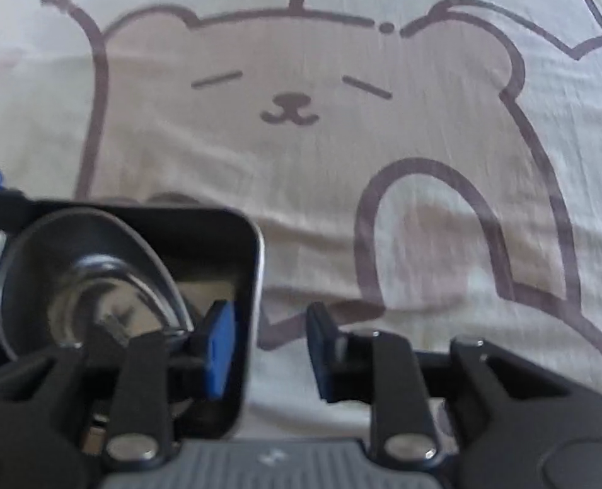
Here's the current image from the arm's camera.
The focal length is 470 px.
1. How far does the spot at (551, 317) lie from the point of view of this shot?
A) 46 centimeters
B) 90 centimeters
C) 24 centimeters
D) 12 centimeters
C
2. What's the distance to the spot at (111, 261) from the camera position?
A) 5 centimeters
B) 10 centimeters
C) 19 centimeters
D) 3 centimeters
C
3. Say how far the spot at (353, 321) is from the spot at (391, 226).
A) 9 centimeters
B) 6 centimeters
B
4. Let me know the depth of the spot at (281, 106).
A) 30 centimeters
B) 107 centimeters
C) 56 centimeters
A
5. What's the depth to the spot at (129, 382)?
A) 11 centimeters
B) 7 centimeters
B
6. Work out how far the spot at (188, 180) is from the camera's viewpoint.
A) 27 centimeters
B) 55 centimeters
A
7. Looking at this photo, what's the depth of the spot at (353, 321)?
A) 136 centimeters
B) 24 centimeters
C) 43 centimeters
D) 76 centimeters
B
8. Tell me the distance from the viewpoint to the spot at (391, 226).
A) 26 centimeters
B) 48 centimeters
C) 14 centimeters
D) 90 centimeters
A
